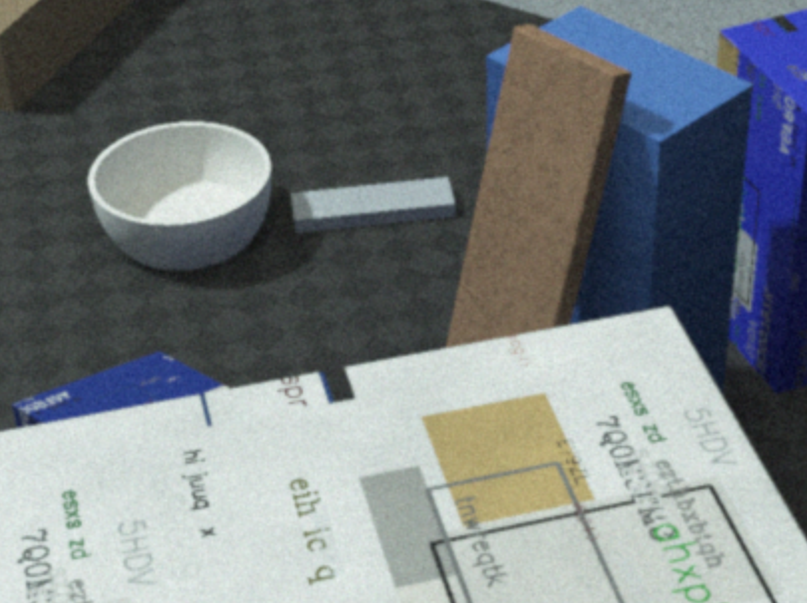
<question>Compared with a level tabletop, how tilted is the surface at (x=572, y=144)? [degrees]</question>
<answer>73 deg</answer>
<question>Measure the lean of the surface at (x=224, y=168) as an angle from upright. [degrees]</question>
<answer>20 deg</answer>
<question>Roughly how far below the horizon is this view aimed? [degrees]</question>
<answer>38 deg</answer>
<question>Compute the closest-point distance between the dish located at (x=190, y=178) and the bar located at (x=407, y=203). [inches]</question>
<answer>0.4 inches</answer>
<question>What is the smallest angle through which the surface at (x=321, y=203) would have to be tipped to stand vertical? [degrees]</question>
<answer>90 deg</answer>
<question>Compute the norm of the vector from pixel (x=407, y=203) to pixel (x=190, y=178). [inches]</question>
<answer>3.9 inches</answer>
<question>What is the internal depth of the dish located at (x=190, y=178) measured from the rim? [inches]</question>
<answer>1.0 inches</answer>
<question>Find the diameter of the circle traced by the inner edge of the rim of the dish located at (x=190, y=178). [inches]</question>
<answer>2.8 inches</answer>
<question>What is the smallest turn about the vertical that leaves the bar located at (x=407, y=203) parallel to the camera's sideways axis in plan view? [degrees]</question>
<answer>7 deg</answer>
